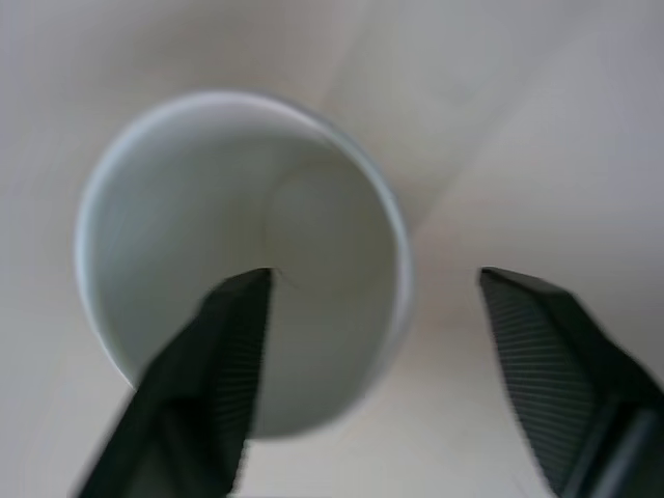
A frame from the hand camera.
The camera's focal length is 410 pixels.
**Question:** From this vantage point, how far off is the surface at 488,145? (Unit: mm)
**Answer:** Roughly 152 mm

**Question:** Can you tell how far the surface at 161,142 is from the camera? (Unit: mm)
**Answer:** Roughly 95 mm

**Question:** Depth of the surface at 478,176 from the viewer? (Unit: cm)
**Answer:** Roughly 15.5 cm

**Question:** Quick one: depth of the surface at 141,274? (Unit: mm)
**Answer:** Roughly 105 mm

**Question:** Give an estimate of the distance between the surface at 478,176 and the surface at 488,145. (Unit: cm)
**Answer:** Roughly 1.2 cm

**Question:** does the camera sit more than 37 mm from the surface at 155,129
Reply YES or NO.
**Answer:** YES

